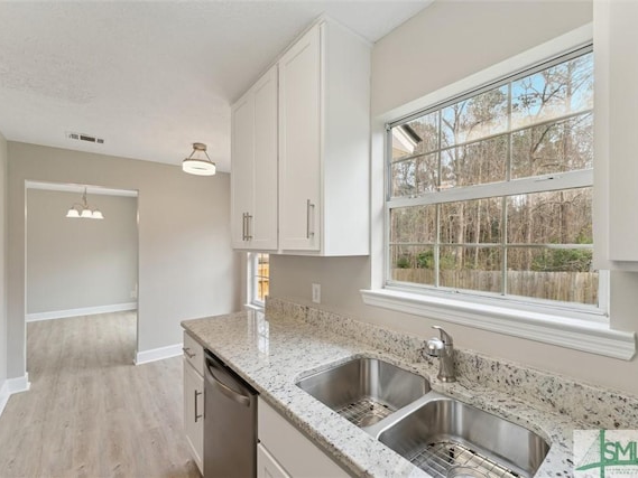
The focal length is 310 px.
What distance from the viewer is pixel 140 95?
217 centimetres

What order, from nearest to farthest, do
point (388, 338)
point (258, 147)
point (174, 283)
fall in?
point (388, 338) → point (258, 147) → point (174, 283)

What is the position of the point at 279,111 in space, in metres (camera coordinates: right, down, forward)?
(-0.21, -0.70, 1.68)

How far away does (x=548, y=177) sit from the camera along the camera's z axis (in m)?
1.06

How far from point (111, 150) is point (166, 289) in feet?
5.64

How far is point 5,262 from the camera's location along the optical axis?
297cm

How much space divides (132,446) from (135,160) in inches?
117

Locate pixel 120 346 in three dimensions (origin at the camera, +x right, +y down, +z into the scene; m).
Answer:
(-2.71, 1.47, 4.32)

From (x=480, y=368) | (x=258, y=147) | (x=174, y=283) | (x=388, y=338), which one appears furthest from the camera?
(x=174, y=283)

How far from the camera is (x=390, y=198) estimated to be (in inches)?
64.7

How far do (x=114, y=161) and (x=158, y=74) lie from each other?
2.21 metres

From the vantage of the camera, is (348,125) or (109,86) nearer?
(348,125)

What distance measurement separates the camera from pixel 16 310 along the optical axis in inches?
122

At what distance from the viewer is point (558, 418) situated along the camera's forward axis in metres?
0.90

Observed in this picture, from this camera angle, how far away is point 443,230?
141 cm

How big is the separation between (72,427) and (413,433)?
2744mm

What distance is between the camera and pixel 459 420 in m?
1.05

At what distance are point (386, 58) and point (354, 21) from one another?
0.22 m

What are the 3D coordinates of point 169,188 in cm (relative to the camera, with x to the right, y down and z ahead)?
(-189, -64, 400)

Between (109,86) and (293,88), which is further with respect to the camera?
(109,86)

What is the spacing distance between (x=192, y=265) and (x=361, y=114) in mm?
3387

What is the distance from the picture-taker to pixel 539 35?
101 centimetres

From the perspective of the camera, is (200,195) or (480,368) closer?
(480,368)
